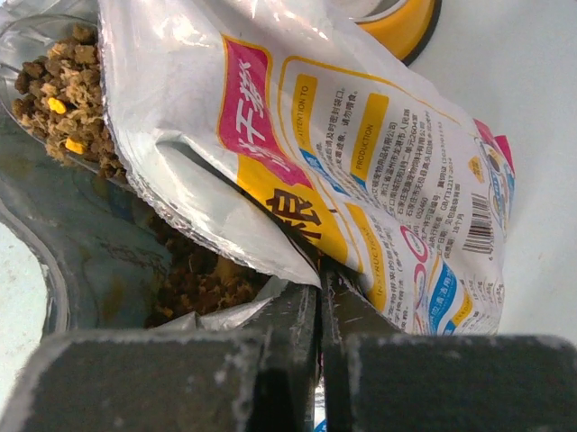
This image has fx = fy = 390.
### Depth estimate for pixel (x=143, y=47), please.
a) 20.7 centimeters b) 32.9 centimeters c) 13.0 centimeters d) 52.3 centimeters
c

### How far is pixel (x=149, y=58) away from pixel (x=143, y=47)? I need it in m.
0.005 meters

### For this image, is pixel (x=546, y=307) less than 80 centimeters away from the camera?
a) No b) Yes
b

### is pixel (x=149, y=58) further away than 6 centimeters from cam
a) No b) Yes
b

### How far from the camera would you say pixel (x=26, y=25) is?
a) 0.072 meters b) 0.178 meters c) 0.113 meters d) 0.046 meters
b

